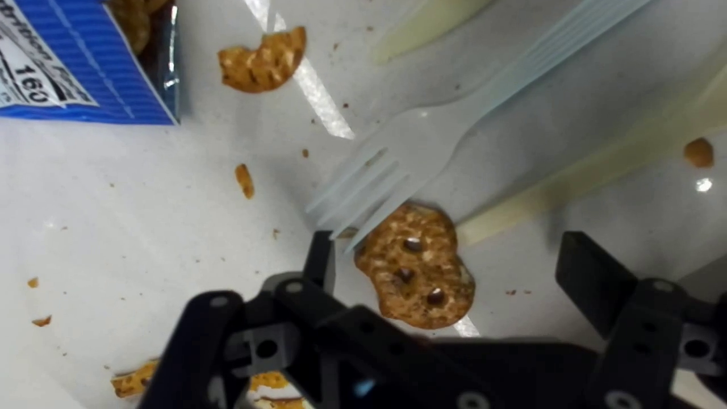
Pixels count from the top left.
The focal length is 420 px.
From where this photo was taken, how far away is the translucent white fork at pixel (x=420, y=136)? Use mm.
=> 153 mm
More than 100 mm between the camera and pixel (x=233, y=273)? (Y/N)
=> Y
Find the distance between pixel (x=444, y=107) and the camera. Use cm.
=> 14.9 cm
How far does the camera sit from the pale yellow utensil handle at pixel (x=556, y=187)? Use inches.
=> 6.3 in
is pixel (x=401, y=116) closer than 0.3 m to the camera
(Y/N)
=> Y
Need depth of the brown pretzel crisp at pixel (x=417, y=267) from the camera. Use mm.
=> 170 mm
